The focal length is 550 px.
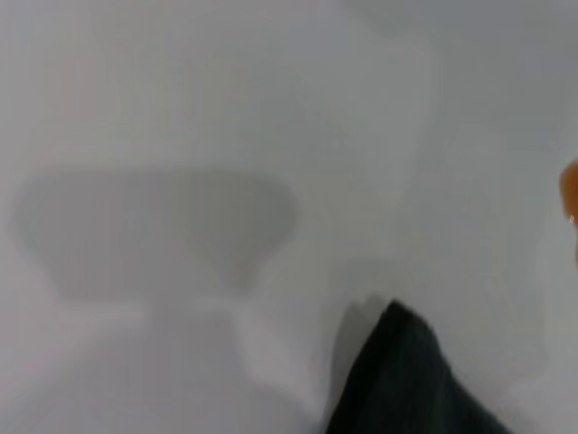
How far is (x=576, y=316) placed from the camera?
0.25 meters

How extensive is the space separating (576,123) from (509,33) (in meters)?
0.05

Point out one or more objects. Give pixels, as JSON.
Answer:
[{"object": "stain", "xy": [568, 191]}]

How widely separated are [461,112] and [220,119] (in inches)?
4.41

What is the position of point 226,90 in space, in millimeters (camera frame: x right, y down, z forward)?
(-25, -57, 246)

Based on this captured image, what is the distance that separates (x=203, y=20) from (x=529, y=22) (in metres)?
0.16

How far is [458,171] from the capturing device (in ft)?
0.83

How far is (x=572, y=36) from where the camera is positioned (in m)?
0.27

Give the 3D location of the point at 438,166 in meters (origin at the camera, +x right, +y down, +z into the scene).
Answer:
(0.071, -0.024, 0.252)

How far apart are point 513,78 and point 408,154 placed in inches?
2.63

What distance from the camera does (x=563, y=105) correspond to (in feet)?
0.87

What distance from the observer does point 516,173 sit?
257 mm

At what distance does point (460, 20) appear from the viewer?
266 millimetres

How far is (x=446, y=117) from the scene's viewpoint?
258 mm

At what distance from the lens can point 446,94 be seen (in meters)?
0.26
